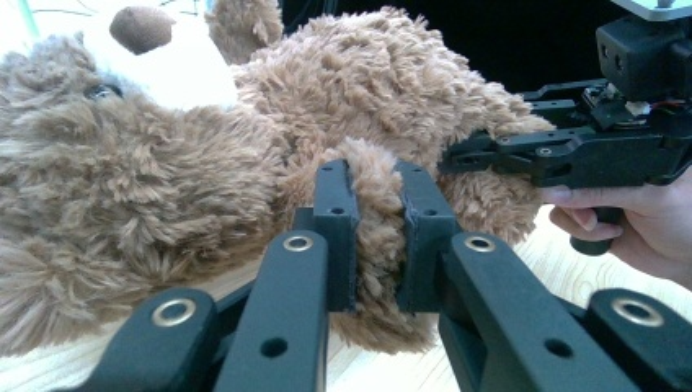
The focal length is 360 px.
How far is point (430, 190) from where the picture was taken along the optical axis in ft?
0.318

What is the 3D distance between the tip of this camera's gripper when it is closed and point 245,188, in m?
0.059

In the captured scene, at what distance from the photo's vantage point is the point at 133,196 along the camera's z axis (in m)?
0.124

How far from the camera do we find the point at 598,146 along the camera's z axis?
0.176 m

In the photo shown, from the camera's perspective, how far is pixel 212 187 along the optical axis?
136 millimetres

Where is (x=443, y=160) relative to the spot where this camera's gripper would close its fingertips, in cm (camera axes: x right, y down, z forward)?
(4.6, -2.2, 9.2)

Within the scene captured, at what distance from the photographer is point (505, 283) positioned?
0.063m

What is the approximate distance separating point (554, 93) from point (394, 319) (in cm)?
21.1

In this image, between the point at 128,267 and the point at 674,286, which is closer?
the point at 128,267

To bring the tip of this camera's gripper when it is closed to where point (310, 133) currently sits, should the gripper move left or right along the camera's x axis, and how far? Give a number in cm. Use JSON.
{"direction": "left", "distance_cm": 2.6}

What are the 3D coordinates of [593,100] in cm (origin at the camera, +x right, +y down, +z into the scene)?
(14.3, -5.6, 20.4)

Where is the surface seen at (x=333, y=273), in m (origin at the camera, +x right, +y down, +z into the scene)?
(-0.003, 0.019, 0.087)

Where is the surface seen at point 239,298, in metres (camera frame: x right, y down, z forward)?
(-0.023, 0.022, 0.077)

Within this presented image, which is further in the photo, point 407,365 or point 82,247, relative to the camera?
point 407,365

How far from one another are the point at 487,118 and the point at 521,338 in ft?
0.572

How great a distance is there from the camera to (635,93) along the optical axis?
178mm

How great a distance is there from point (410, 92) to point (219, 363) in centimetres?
15.7

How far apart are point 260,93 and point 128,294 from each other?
100 millimetres

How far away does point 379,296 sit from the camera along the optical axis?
0.305ft

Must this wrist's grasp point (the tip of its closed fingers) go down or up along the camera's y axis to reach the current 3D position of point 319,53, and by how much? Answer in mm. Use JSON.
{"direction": "up", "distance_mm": 73}

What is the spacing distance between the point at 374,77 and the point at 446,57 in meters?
0.054

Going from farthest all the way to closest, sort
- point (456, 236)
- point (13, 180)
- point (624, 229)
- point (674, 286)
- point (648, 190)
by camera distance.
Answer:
point (674, 286) > point (624, 229) > point (648, 190) > point (13, 180) > point (456, 236)

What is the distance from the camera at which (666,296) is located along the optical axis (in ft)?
1.109

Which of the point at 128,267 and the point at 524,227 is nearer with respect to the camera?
the point at 128,267

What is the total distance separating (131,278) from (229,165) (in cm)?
5.4

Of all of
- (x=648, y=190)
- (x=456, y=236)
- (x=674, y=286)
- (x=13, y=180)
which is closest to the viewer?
(x=456, y=236)

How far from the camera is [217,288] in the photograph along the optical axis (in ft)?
0.807
